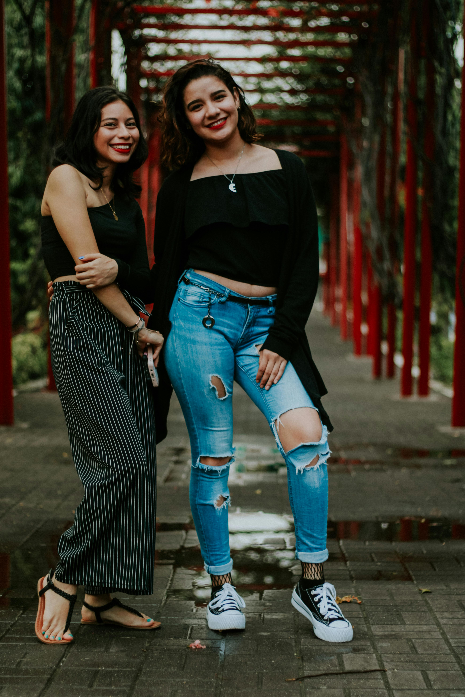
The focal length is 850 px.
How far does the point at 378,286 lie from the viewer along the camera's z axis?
1141cm

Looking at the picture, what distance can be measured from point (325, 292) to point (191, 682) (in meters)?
28.1

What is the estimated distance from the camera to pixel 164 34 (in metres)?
12.5

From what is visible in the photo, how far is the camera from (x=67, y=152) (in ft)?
9.87

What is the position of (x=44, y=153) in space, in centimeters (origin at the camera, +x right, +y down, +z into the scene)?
(-200, -207, 901)

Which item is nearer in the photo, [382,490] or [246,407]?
[382,490]

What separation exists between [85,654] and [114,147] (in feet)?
5.72

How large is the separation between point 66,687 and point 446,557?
2.02m

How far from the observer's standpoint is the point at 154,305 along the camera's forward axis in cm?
312

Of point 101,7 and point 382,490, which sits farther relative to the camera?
point 101,7

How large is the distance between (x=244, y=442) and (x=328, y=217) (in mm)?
21077

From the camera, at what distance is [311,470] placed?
2895 mm

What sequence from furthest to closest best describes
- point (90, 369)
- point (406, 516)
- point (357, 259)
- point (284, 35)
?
1. point (357, 259)
2. point (284, 35)
3. point (406, 516)
4. point (90, 369)

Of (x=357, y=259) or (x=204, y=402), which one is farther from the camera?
(x=357, y=259)

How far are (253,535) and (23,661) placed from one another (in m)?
1.73

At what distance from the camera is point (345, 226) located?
1844cm

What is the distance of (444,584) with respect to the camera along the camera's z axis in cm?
353

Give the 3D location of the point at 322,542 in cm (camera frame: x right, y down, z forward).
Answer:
(31, 67, 293)

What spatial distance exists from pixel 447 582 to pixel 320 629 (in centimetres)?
90

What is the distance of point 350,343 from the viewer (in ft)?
61.9

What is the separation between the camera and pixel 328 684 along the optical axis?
8.46 feet

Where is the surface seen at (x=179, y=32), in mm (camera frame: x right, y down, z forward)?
(-785, -4711, 12633)

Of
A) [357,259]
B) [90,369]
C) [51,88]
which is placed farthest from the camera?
[357,259]
